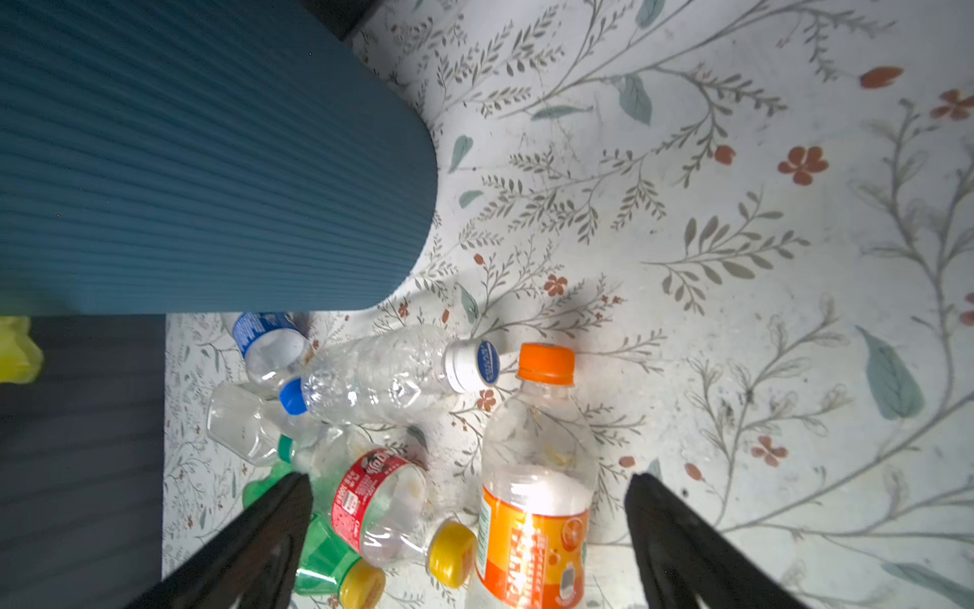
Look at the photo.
Please determine the vector pointing from the gripper's fingertips to the orange-brown label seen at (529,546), with components in mm along the camera axes (x right, y down, z forward).
=> 29, 58, 64
Along the camera's axes (x right, y down, z forward), how many mm is the green plastic bottle from the gripper's fingertips in x, in y, and in z? Make each value positive if it lies on that axis's positive side of the fingertips.
=> -102, 143, 165
